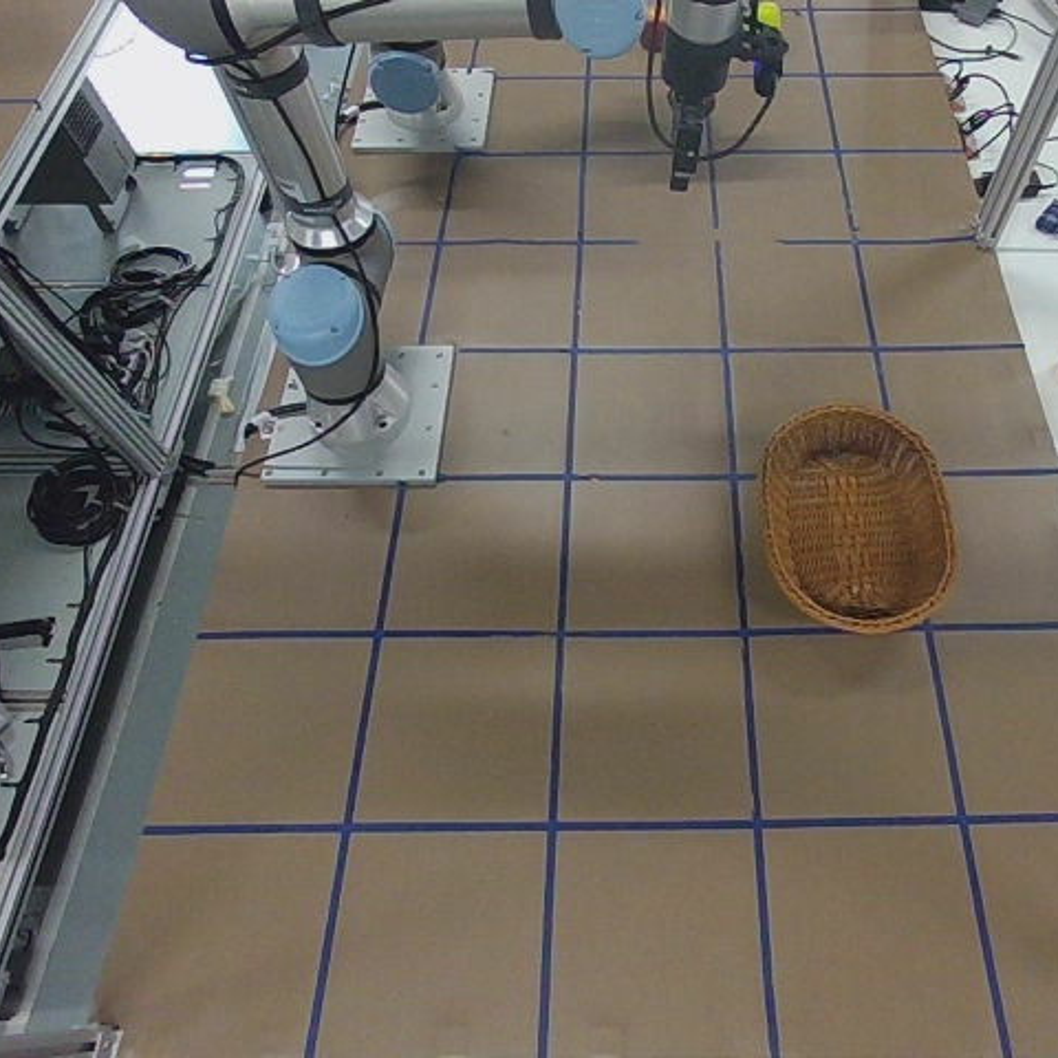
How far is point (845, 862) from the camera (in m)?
0.924
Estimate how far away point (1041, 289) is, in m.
1.460
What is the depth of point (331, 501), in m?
1.162
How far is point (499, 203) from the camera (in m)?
1.472
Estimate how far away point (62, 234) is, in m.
2.362
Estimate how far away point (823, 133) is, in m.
1.560
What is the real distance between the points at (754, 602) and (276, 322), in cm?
70.9
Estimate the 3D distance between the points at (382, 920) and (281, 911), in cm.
11.5
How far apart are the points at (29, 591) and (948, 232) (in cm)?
206.0
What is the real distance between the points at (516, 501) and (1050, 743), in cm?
75.8
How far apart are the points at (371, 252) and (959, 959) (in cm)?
111.8
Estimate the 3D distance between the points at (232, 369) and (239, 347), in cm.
7.7
